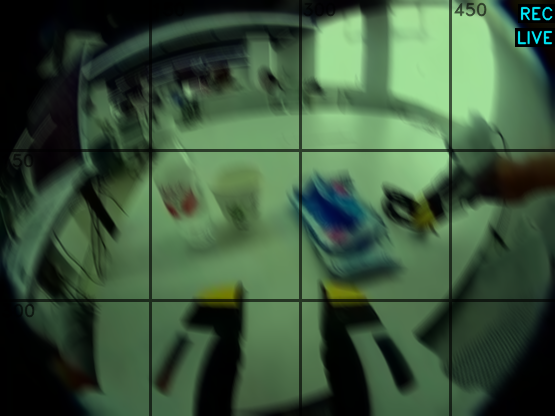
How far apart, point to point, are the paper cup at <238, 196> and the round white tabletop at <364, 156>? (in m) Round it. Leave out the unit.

0.42

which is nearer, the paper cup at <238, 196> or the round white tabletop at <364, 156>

paper cup

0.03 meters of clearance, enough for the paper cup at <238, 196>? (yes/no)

No

